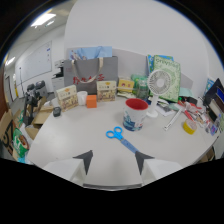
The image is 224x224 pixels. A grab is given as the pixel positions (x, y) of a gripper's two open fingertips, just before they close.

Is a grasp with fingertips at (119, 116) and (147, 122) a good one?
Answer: No

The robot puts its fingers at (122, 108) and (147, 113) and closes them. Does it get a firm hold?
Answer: Yes

